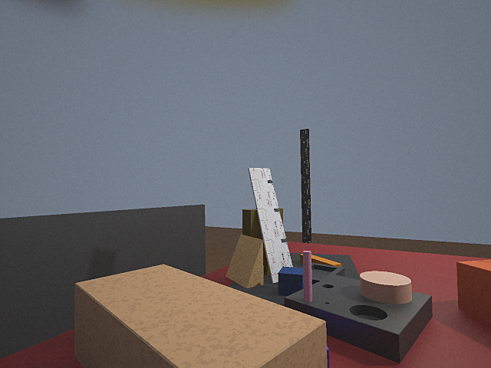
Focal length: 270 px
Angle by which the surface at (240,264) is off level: 66 degrees
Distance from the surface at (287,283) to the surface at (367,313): 12 centimetres
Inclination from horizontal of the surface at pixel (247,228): 90 degrees
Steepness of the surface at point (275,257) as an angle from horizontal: 69 degrees
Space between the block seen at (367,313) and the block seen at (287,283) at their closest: 2 centimetres
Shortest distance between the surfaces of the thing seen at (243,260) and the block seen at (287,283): 3 centimetres
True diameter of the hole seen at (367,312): 3 centimetres
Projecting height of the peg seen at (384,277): 2 centimetres
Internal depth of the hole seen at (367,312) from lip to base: 1 centimetre
